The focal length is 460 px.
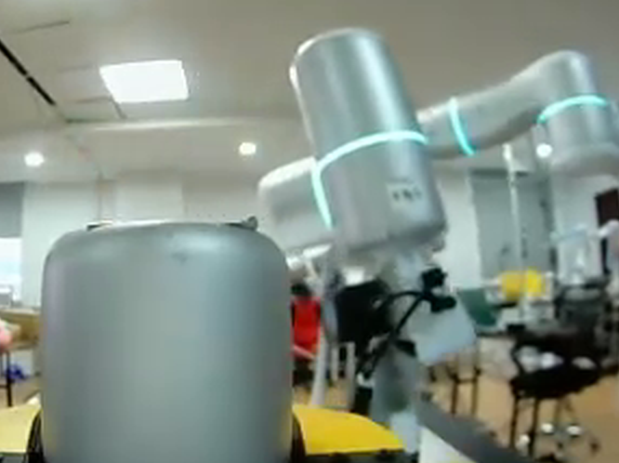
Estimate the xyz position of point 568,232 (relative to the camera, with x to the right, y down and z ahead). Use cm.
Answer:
(298.1, 4.3, 460.9)

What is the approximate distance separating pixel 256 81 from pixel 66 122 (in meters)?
1.786

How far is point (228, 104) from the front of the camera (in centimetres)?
385.5

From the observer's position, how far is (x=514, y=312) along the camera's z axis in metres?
4.518

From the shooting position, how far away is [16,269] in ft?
14.544

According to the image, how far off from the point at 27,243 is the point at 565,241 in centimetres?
614.8

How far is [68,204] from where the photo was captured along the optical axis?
15.548 ft

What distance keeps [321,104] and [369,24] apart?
9.270 ft

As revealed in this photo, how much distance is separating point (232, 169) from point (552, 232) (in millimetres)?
3848

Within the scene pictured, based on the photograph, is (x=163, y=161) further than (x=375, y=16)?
Yes

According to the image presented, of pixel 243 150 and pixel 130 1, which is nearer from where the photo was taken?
pixel 130 1

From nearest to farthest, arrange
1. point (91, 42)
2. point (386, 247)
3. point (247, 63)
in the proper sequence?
point (386, 247)
point (91, 42)
point (247, 63)

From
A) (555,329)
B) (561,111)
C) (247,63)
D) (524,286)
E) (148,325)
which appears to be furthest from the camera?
(524,286)

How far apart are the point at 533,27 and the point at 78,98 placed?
143.79 inches

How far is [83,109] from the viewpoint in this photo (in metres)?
3.491

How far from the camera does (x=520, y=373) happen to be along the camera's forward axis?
90.11 inches

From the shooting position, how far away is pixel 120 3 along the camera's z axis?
2237 mm

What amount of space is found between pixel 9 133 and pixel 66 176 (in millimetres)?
1209

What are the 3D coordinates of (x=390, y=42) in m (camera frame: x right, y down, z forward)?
(0.647, -1.323, 3.085)

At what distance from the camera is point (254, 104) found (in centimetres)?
392.6

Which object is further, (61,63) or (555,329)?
(61,63)

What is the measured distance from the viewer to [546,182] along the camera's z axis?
4.836 metres

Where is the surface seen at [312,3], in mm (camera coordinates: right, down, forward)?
(89, -1370, 2561)
